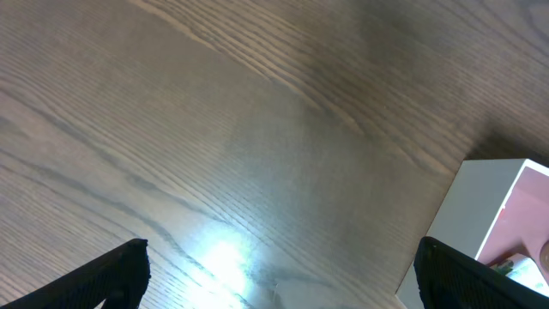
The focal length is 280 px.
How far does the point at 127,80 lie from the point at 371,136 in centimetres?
32.1

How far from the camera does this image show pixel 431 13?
1.153 feet

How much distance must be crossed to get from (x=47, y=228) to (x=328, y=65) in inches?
16.41

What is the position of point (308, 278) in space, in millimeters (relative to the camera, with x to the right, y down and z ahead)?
(40, 153, 343)

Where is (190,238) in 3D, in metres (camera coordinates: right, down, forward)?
(-0.107, 0.104, 0.349)

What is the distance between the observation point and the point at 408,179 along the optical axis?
344 mm

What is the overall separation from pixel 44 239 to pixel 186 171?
0.206 meters

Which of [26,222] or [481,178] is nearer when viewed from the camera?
[481,178]

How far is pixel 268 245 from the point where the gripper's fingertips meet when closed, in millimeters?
263

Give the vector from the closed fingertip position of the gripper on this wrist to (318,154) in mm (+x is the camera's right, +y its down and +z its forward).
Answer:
(54, -34, 253)

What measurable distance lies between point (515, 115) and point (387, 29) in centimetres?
19.1

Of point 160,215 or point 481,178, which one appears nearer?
point 481,178

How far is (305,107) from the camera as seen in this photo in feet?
1.153

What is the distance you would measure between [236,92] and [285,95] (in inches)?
2.45

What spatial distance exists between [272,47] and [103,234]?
32.2cm

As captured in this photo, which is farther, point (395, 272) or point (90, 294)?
point (395, 272)

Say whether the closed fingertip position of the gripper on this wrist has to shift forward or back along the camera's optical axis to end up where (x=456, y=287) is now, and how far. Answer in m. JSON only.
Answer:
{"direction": "back", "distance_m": 0.025}

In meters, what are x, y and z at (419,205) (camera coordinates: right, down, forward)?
(0.178, 0.062, 0.342)

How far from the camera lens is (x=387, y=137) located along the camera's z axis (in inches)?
13.65

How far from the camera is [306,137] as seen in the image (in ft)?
1.148

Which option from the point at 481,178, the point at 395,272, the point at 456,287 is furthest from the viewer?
the point at 395,272

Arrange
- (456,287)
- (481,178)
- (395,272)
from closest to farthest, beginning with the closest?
(456,287)
(481,178)
(395,272)

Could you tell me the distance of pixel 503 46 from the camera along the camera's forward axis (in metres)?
0.347

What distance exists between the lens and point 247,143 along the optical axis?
352 millimetres

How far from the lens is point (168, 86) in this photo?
0.357 m

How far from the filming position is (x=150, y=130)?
1.168 ft

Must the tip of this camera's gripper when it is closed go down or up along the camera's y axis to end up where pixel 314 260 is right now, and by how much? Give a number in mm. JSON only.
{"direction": "down", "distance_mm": 97}
